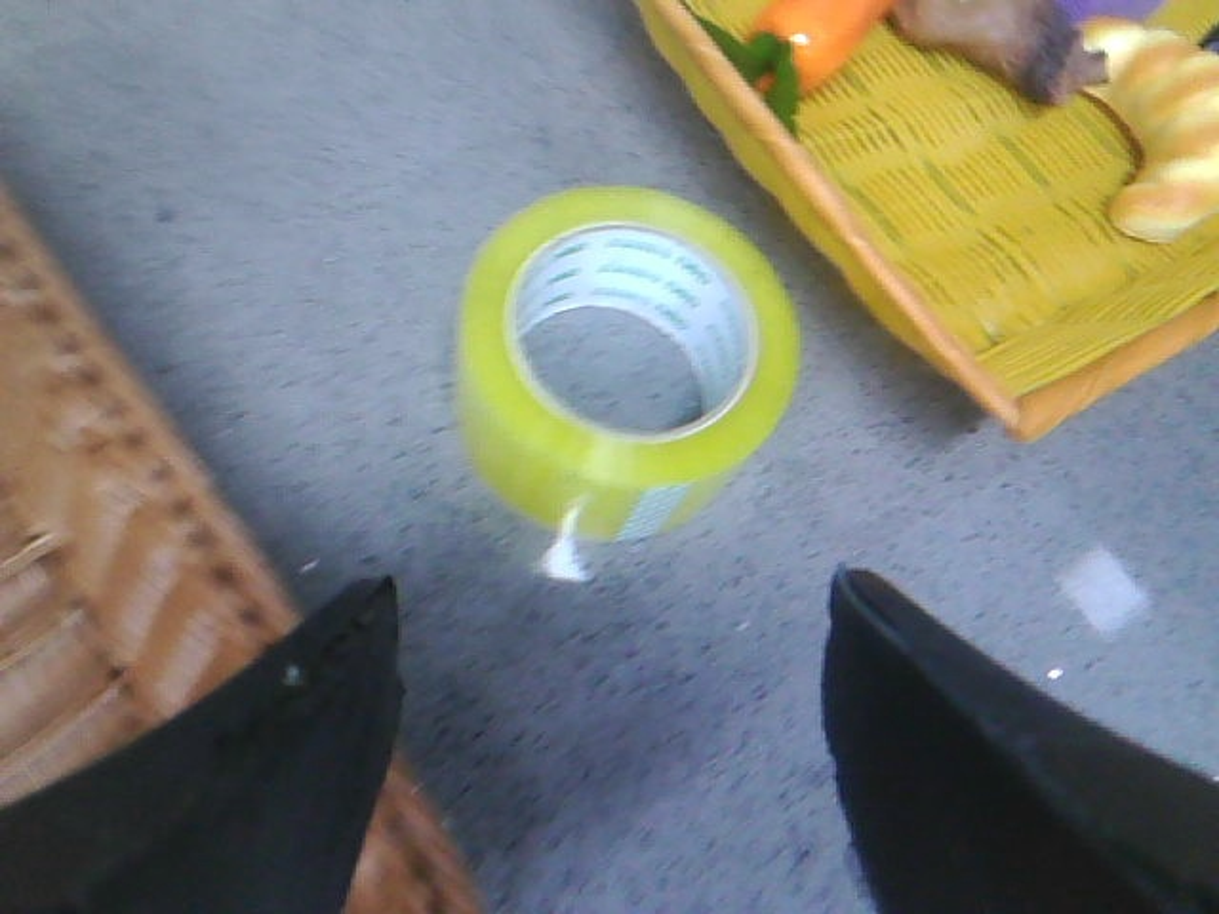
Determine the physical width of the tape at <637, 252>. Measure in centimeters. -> about 10.7 cm
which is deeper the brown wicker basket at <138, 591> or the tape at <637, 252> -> the tape
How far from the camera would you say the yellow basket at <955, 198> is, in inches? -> about 15.8 in
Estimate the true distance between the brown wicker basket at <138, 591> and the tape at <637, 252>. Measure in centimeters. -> about 18.3 cm
